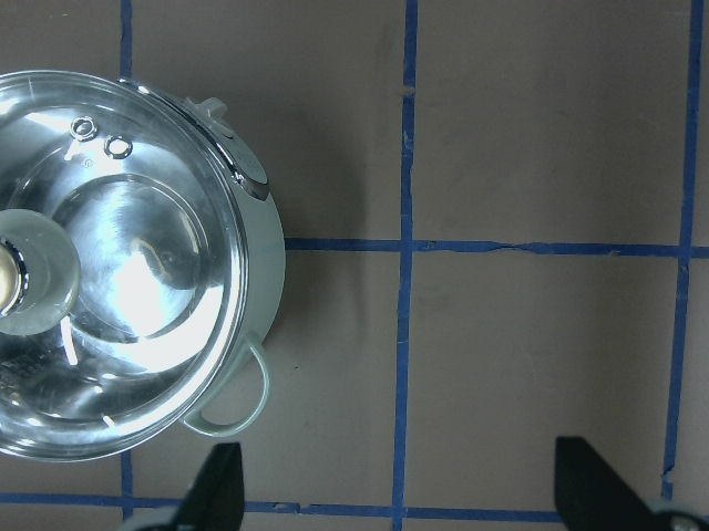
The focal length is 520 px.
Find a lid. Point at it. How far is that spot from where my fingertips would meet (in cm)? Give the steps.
Where the fingertips would meet: at (394, 450), depth ≈ 16.0 cm
Lid: at (106, 159), depth ≈ 35.5 cm
Ahead = object depth - fingertip depth = 35.5 - 16.0 = 19.5 cm
Right of the fingertips ≈ -18.4 cm
Down from the fingertips ≈ -13.1 cm
Total distance = √(ahead² + right² + down²) = √(19.5² + (-18.4)² + (-13.1)²) = 29.8 cm
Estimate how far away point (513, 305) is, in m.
0.443
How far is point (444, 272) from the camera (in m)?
0.443
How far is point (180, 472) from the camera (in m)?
0.462
